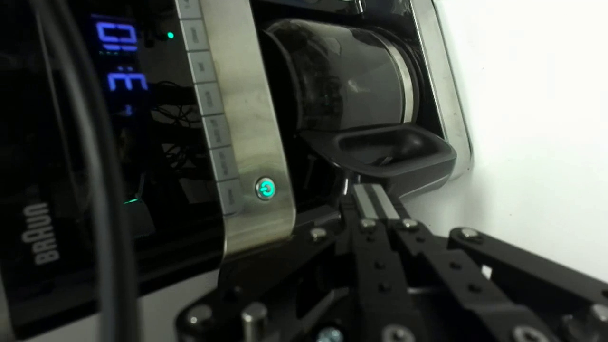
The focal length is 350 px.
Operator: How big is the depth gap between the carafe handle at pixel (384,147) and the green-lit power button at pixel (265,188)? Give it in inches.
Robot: 3.9 inches
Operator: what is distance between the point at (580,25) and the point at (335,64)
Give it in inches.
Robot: 7.7 inches
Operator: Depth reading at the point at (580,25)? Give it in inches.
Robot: 10.8 inches
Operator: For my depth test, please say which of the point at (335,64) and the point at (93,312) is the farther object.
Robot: the point at (335,64)
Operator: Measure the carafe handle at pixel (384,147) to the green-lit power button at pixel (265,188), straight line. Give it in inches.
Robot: 5.3 inches
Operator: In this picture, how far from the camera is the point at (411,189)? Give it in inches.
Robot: 9.2 inches
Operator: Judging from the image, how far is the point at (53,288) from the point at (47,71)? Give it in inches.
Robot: 3.2 inches
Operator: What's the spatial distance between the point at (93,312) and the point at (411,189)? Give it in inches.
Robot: 7.4 inches
